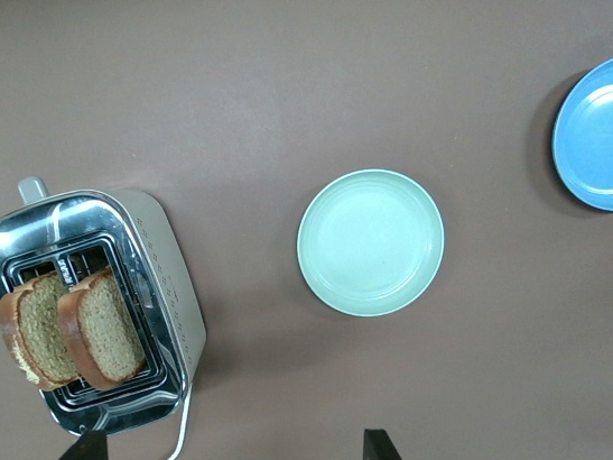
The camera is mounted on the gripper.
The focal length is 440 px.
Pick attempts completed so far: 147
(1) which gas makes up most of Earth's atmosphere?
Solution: Nitrogen
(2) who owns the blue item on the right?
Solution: Can't tell from the photo.
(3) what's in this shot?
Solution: A toaster with two slices of bread in it, a mint green plate and part of a blue plate on a grey-brown surface.
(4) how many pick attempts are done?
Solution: 147 pick attempts are done.
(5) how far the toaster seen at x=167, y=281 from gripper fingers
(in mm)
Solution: About 326 mm
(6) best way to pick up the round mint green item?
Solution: Grip it by the rim and keep it level as you lift.
